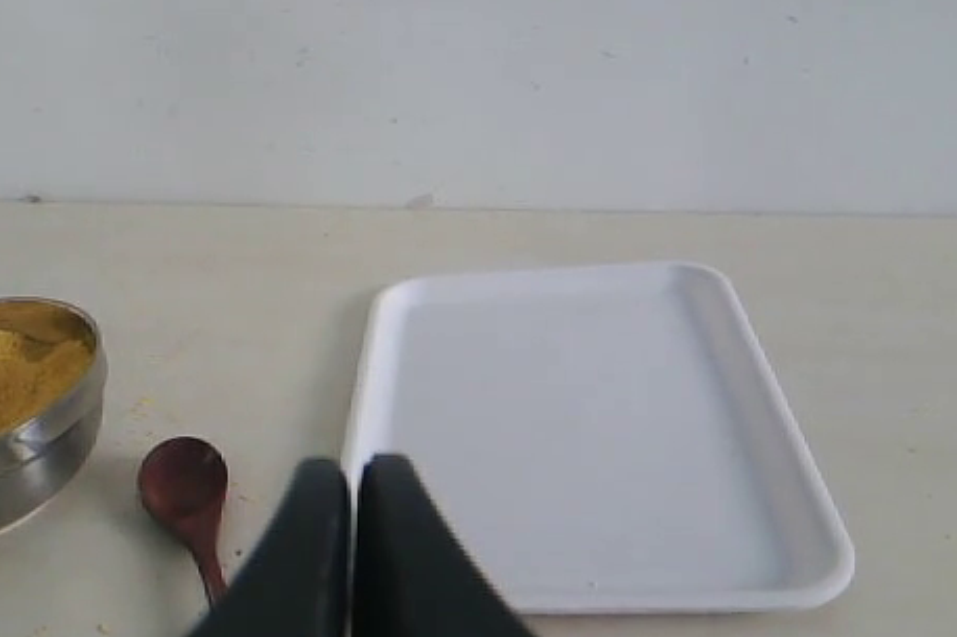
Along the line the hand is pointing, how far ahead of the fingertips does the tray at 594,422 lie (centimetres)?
32.0 centimetres forward.
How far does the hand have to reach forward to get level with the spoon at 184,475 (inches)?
About 11.8 inches.
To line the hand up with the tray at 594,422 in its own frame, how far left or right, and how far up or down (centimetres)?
Move 11.4 centimetres right and 17.0 centimetres down.
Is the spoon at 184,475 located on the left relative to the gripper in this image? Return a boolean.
true
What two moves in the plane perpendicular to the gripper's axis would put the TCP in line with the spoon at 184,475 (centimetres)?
Move 7.5 centimetres left and 18.4 centimetres down.
